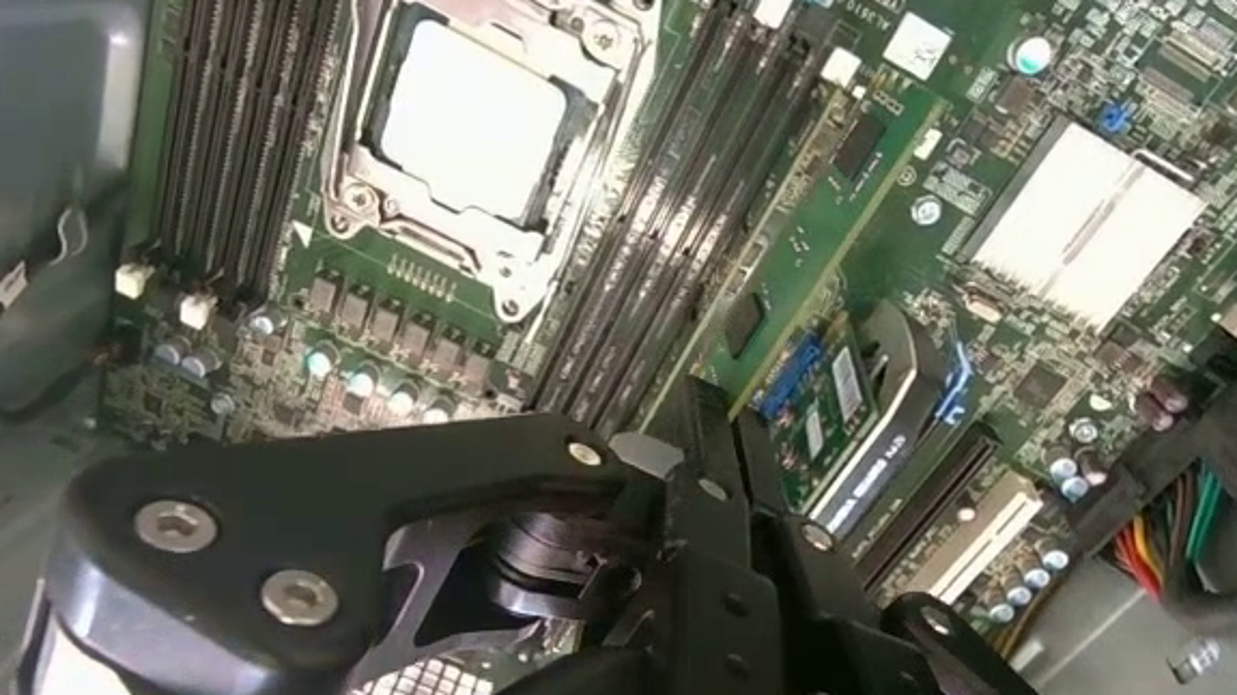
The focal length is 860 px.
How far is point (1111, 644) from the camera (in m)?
0.265
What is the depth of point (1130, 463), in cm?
26.1
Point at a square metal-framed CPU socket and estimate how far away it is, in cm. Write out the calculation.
Location: (491, 95)
Endpoints: (336, 106), (611, 156)
Size in the image = sqrt((611 - 336)**2 + (156 - 106)**2) = 280 px
True size ~ 7.7 cm
Depth = focal length * true size / size in the image = 860 * 7.7 / 280 = 23.6 cm
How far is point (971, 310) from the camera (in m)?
0.247
